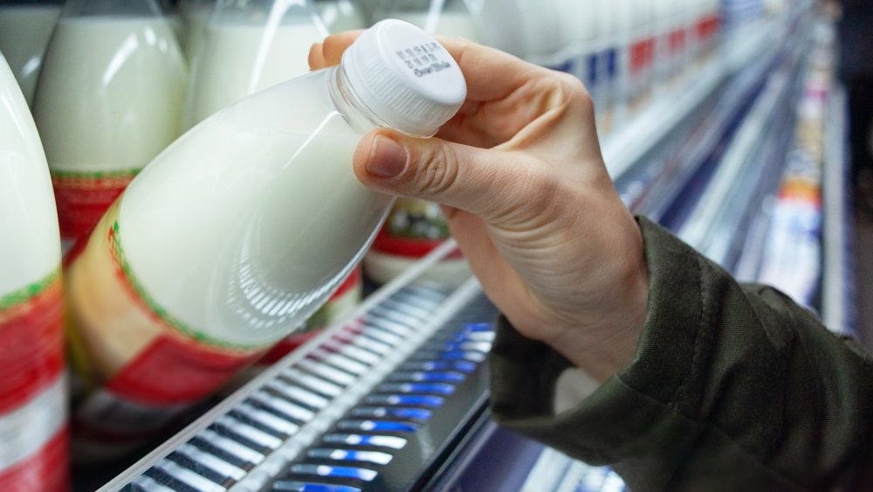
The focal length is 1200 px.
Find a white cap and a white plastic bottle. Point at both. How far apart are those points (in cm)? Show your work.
White cap: pixel (405, 77), depth ≈ 42.1 cm
White plastic bottle: pixel (241, 233), depth ≈ 46.6 cm
Offset across the image ≈ 8.5 cm
Depth offset = 46.6 - 42.1 = 4.5 cm
Straight-line distance = √(offset across the image² + depth offset²) = √(8.5² + 4.5²) = 9.6 cm
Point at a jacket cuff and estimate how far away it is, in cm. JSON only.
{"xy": [628, 388], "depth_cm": 51.4}
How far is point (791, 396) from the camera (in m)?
0.545
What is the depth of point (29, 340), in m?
0.424
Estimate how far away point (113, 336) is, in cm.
47.2
